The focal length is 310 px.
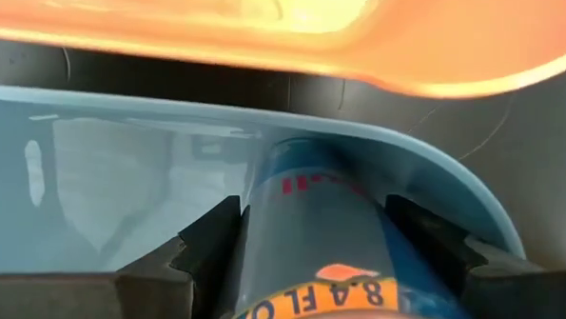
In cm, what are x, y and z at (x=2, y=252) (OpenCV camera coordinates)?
(-17.7, 5.9, 19.1)

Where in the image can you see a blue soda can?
(316, 225)

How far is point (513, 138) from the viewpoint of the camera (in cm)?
18.8

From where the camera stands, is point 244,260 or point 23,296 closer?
point 23,296

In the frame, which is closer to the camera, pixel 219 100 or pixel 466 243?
pixel 466 243

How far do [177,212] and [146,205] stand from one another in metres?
0.02

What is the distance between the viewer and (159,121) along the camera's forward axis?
6.72 inches

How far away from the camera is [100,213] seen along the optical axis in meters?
0.19

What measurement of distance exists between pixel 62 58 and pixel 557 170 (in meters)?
0.30

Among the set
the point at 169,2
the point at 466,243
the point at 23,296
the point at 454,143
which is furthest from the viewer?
the point at 454,143

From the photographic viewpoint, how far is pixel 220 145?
0.17 meters

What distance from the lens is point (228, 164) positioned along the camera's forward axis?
17.7 cm

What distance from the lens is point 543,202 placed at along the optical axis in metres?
0.20

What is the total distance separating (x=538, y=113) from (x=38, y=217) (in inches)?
12.25

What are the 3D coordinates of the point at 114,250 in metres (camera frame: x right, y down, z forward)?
(-0.107, 0.058, 0.194)

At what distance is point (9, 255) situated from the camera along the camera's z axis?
0.19 metres

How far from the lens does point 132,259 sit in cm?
19.6

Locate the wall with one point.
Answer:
(419, 177)

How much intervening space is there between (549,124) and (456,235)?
6.65 inches
